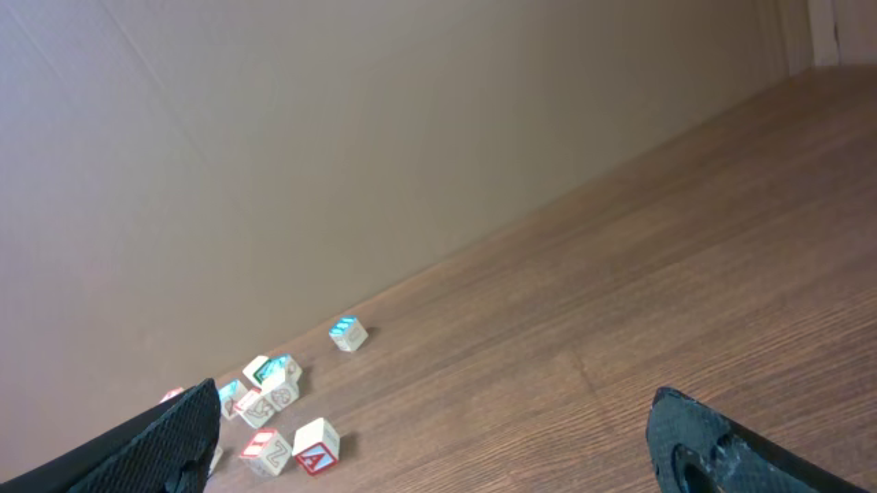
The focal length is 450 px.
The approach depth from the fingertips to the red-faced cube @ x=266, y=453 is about 22.0 centimeters.
